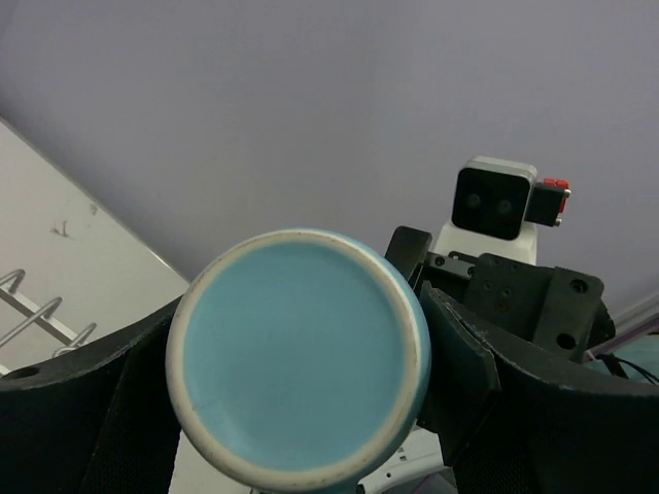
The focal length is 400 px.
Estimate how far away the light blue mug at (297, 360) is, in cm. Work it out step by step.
True size: about 6.7 cm
Edge pixels: (167, 360), (429, 360)
Size in the image = 429 - 167 = 262 px
Distance from the camera = focal length * true size / size in the image = 400 * 6.7 / 262 = 10.2 cm
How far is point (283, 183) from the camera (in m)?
0.674
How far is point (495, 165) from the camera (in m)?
0.243
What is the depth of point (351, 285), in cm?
10.7
